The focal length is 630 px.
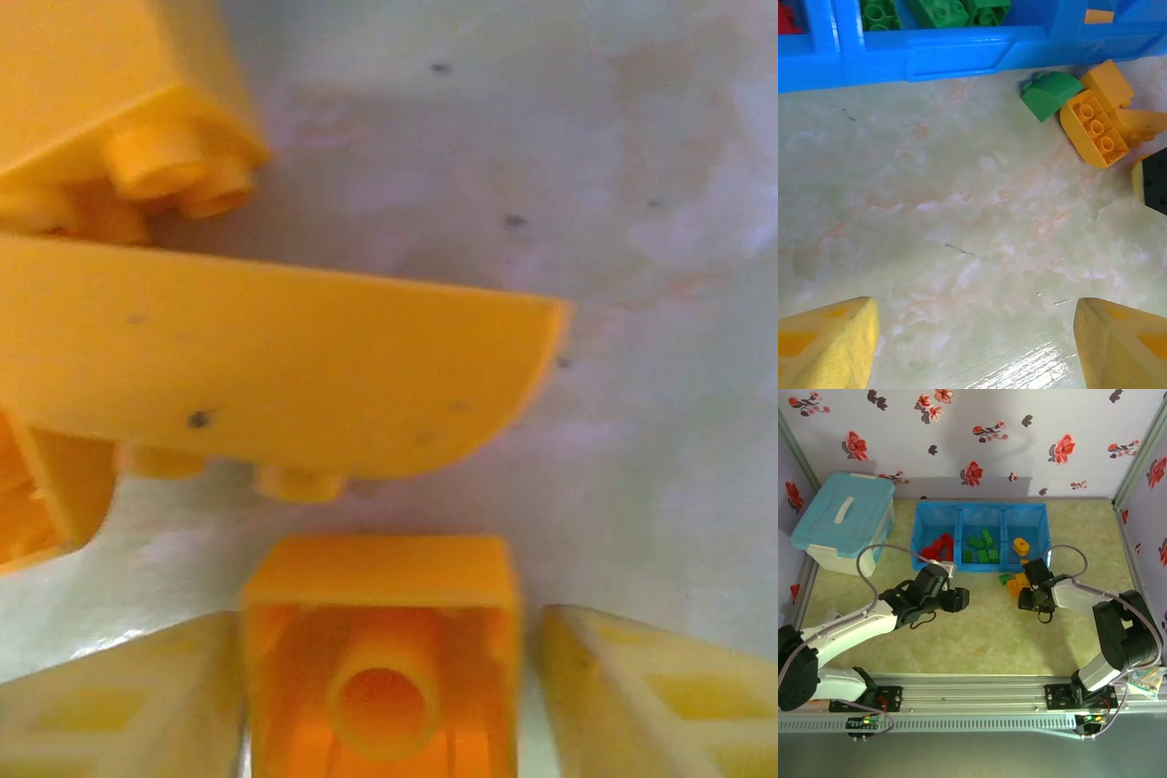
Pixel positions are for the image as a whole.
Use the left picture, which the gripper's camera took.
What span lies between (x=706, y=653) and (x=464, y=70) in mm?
78

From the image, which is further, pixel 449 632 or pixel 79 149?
pixel 449 632

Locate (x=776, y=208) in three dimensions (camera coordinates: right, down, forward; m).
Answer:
(0.051, -0.024, 0.082)

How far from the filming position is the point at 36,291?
2.39 inches

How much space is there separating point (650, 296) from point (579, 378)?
0.047 ft

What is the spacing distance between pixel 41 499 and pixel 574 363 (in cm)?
7.1

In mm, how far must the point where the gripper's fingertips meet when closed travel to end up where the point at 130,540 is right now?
44

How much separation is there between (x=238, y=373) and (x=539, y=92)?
56 millimetres

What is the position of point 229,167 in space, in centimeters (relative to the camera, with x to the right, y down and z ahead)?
(-1.9, -2.6, 7.5)

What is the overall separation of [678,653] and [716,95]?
0.070 m

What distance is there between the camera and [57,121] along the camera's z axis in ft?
0.192

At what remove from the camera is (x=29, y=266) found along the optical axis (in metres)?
0.060

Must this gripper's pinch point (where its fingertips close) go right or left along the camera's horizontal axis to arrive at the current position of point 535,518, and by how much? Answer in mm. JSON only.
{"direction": "right", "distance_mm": 20}

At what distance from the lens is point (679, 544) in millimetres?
90

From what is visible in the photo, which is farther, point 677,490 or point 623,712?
point 677,490

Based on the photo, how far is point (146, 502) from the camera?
0.097 meters

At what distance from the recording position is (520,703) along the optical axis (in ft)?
0.315

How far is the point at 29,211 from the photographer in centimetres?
6.4

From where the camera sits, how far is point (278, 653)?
0.261ft

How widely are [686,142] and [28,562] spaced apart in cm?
9.9

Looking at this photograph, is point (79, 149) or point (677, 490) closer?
point (79, 149)

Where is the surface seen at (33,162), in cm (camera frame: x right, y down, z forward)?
(-3.4, -2.2, 6.0)

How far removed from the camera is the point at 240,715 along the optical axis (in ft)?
0.282

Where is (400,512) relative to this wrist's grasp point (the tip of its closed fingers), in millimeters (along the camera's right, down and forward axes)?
(1, -18, 0)
